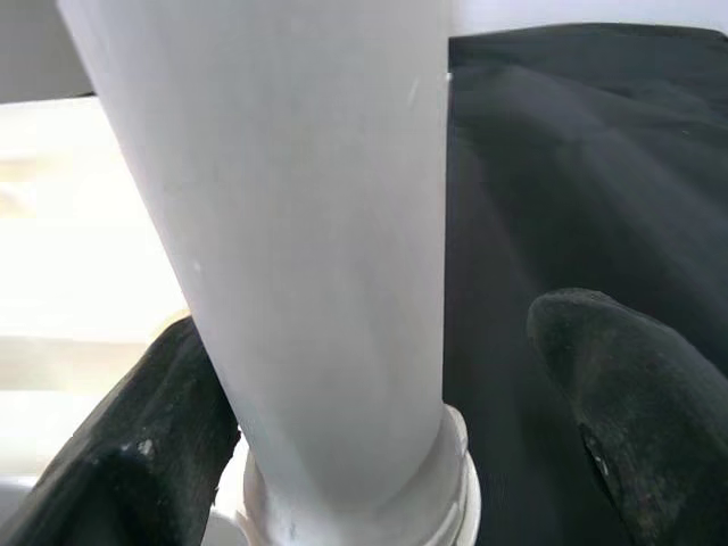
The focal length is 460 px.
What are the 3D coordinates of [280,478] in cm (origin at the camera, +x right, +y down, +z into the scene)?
(-1.3, 3.4, 7.5)

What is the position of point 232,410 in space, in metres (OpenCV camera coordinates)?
(-0.021, 0.023, 0.074)

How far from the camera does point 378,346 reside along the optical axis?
0.061 m

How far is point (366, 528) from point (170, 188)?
0.061 m

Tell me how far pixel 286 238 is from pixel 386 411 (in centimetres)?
3.0

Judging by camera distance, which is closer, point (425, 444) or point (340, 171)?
point (340, 171)

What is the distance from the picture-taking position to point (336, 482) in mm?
71

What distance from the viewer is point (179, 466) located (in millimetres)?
63

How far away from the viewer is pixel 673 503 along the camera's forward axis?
60mm

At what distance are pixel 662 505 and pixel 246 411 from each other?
2.32 inches

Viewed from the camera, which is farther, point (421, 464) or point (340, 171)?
point (421, 464)

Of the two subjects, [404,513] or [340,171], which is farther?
[404,513]

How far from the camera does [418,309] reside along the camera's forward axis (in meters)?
0.062

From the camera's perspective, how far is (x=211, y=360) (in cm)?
6.8

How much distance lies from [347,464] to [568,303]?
0.051 m

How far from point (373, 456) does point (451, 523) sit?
0.080 feet

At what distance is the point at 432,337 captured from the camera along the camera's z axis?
0.067 m

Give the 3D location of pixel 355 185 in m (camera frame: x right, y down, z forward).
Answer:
(-0.001, -0.009, 0.052)

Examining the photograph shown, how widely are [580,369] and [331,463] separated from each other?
0.148ft

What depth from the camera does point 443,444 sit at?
8.0cm

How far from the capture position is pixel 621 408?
0.226 feet
